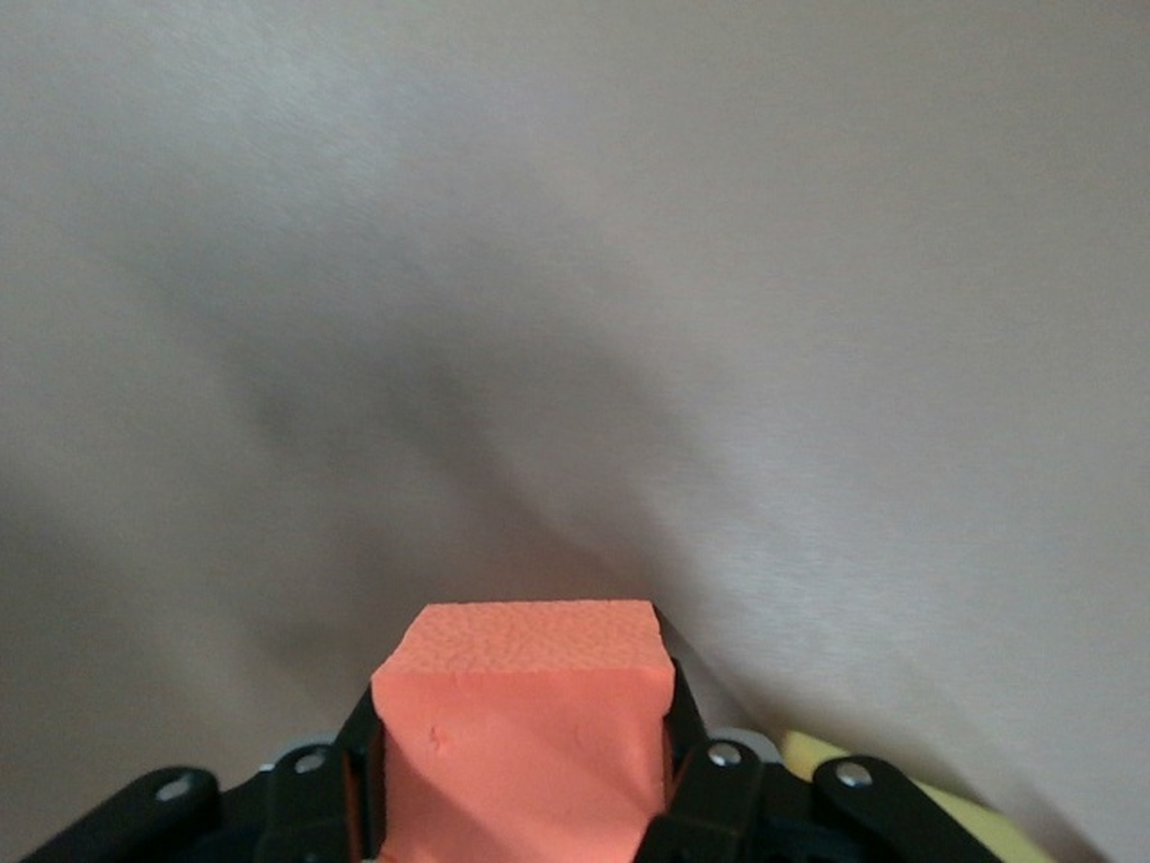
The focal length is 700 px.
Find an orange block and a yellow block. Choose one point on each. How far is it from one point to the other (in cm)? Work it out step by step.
Orange block: pixel (521, 711), depth ~ 12.8 cm
Yellow block: pixel (983, 818), depth ~ 17.7 cm
Offset in the image plane ~ 12.4 cm
Depth offset = 17.7 - 12.8 = 4.9 cm
Distance = sqrt(offset in the image plane**2 + depth offset**2) = sqrt(12.4**2 + 4.9**2) = 13.3 cm
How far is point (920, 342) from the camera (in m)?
0.184
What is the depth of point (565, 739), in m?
0.128
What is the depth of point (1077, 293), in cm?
18.3
